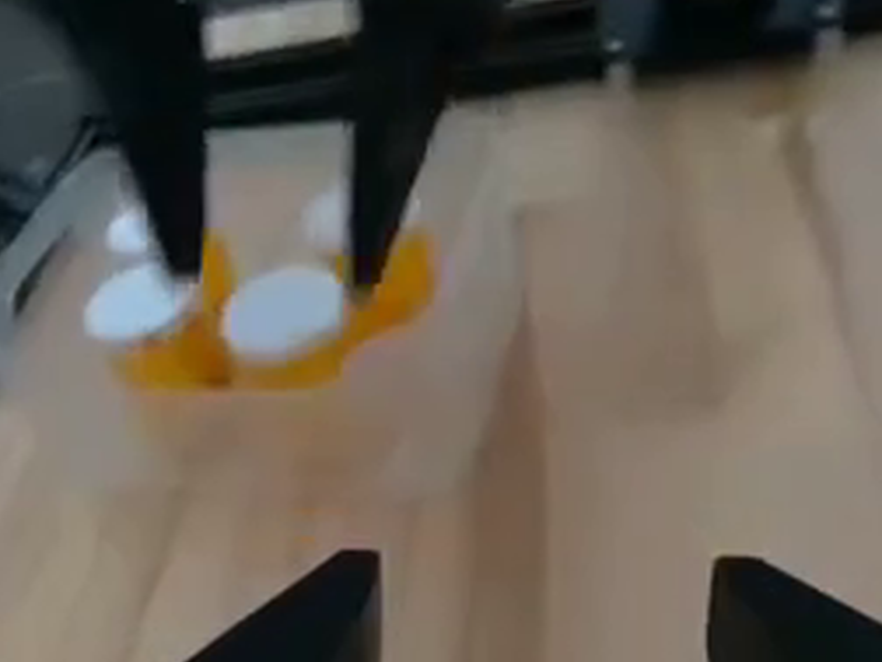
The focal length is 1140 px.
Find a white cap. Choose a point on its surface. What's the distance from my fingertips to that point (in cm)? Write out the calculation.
Where the fingertips would meet: pixel (568, 619), depth ≈ 11.0 cm
White cap: pixel (141, 302), depth ≈ 41.8 cm
Forward = object depth - fingertip depth = 41.8 - 11.0 = 30.8 cm
Right of the fingertips ≈ -12.9 cm
Down from the fingertips ≈ -6.3 cm
Total distance = √(forward² + right² + down²) = √(30.8² + (-12.9)² + (-6.3)²) = 34.0 cm
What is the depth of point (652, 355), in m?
0.45
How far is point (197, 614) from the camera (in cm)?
39.8
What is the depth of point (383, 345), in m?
0.37
